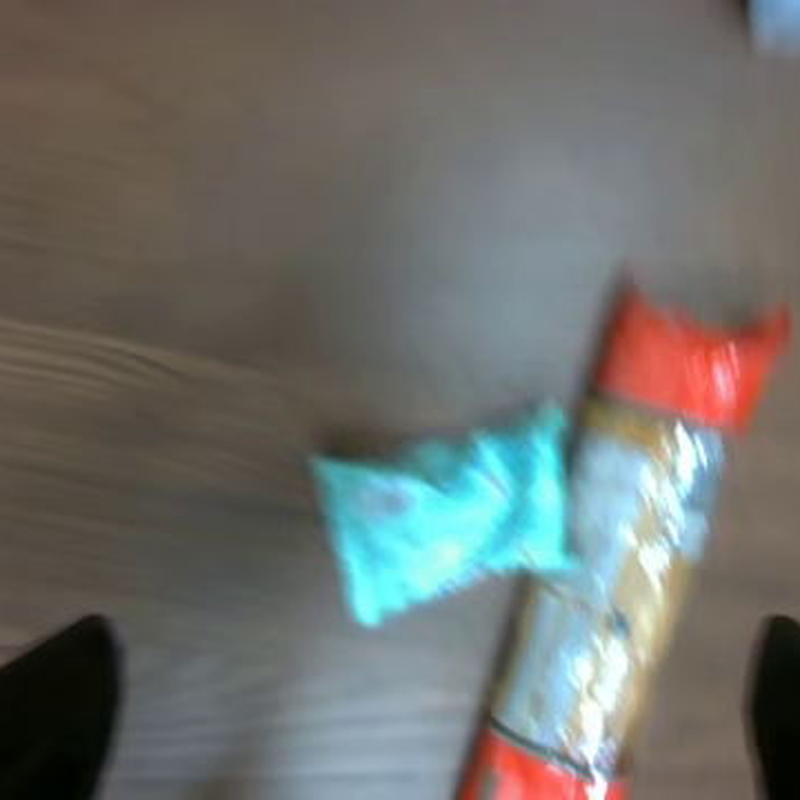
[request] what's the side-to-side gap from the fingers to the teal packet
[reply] 0.9 cm right.
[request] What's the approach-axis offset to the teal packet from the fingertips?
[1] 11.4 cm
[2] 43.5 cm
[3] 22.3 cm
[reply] [3] 22.3 cm
